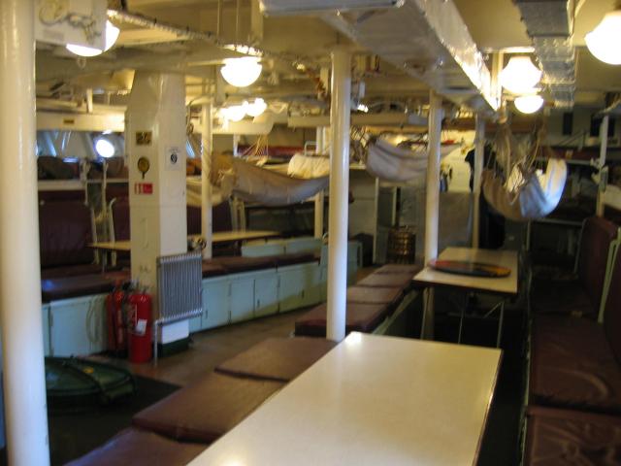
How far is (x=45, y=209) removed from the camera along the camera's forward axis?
7746 millimetres

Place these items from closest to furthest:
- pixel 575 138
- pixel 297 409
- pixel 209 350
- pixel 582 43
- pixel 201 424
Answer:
pixel 297 409 < pixel 201 424 < pixel 582 43 < pixel 209 350 < pixel 575 138

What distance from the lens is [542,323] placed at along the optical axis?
16.3 feet

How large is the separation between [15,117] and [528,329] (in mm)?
4528

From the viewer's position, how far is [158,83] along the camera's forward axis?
570 centimetres

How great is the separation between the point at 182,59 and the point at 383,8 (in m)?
3.56

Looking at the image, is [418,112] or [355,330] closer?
[355,330]

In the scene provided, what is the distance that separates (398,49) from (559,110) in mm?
6748

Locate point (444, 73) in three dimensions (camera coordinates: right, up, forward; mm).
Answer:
(817, 970, 3752)

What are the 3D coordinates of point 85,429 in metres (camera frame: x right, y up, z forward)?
(-1.57, -1.37, 4.30)

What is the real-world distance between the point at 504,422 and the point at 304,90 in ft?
14.6

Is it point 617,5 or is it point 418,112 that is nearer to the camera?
point 617,5

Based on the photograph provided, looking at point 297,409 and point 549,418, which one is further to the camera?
point 549,418

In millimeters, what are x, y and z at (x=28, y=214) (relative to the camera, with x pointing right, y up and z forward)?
(-1152, 77, 2523)

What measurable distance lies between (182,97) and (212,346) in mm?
2507

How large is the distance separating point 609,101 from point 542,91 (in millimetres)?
1232

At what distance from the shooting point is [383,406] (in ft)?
7.91

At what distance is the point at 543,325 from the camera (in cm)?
491

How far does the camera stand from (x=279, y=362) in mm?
3664

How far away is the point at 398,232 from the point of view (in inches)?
446

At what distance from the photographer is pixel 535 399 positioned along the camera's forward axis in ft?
11.3

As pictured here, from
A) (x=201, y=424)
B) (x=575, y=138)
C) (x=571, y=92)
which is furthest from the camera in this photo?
(x=575, y=138)

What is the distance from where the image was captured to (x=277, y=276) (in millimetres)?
7797
